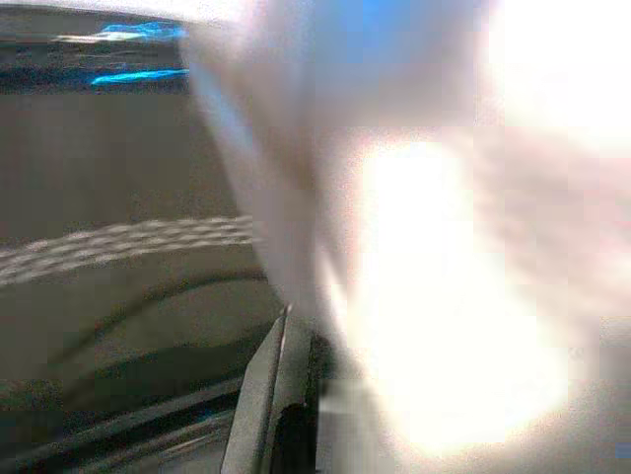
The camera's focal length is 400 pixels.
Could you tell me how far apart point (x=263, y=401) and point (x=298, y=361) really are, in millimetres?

9

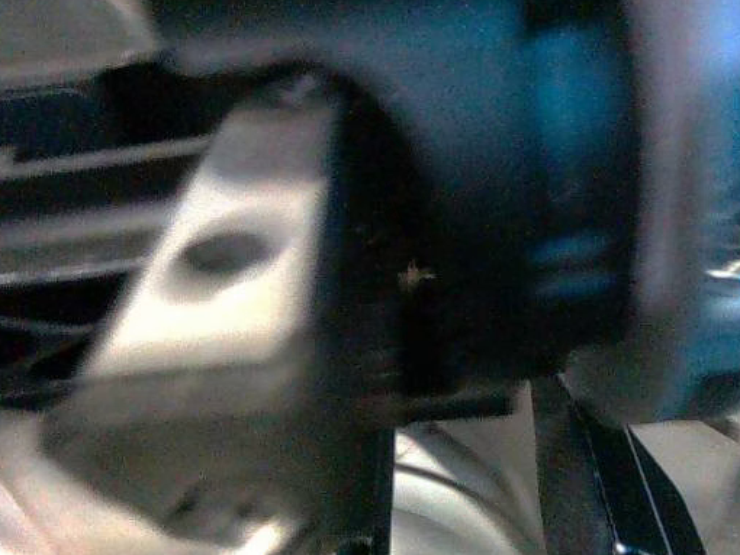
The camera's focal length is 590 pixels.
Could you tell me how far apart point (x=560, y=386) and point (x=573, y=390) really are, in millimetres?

4

